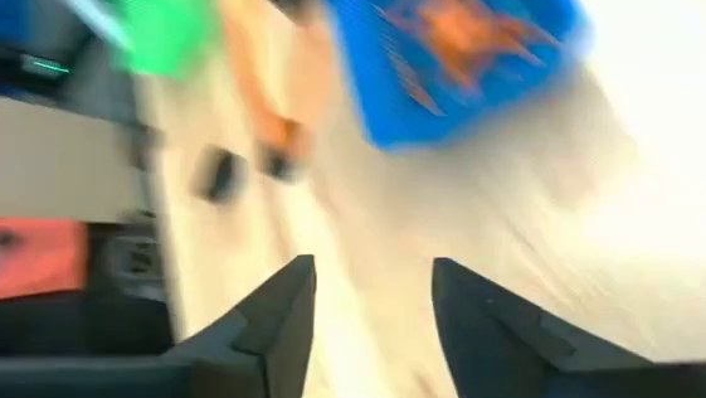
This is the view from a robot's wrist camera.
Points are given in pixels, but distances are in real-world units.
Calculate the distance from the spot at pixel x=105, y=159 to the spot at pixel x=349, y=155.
Around 2501 mm.
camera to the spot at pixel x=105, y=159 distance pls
Around 2336 mm.
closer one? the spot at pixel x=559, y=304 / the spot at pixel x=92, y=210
The spot at pixel x=559, y=304.
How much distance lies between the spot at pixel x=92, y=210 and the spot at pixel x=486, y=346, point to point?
Around 2421 mm.
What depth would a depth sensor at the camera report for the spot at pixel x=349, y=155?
Around 313 mm.
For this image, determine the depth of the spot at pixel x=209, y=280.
Around 398 mm.
